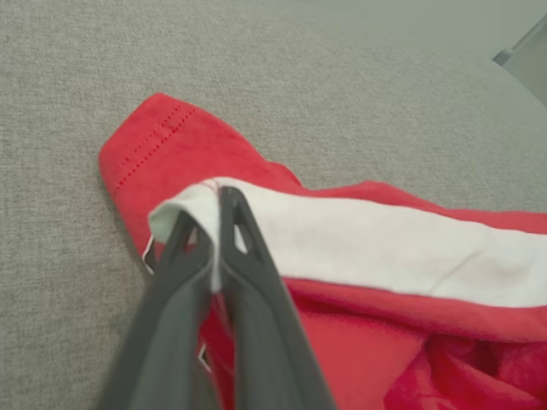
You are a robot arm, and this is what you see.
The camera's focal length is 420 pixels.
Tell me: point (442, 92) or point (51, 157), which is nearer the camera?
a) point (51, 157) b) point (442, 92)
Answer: a
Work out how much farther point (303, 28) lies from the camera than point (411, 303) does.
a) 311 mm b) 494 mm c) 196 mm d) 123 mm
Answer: c
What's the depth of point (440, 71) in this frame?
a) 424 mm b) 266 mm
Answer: a
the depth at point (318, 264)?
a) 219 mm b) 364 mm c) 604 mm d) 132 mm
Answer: d
